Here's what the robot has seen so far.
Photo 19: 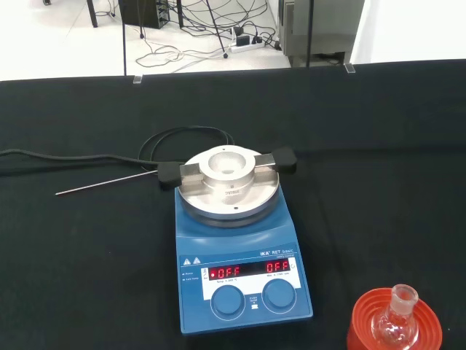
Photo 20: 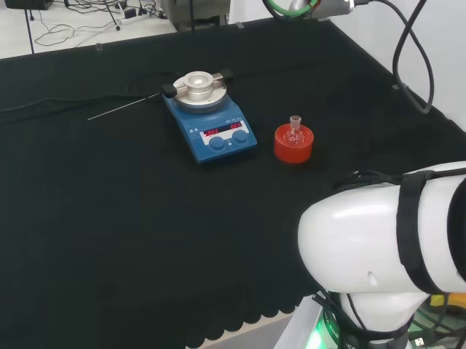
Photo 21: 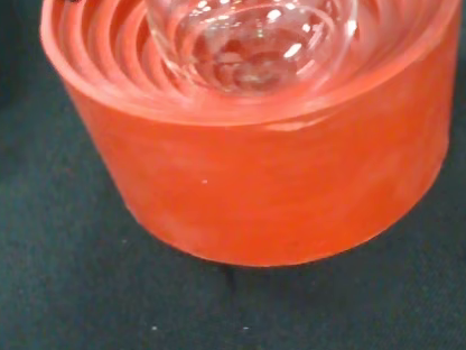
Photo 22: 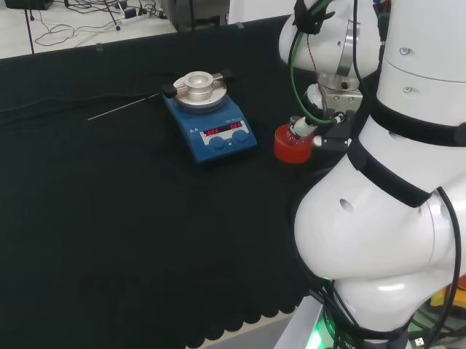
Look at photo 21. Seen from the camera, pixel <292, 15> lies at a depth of 0.148m.
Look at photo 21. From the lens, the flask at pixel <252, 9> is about 0.148m away.
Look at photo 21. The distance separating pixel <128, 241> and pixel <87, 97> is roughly 0.048m.
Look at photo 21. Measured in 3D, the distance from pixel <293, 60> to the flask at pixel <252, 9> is 0.014m.
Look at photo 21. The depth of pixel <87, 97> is 0.136m.
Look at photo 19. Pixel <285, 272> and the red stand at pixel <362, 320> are 0.103m apart.
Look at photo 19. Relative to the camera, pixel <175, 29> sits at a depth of 3.047m.
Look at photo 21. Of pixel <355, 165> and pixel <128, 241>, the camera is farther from pixel <128, 241>.
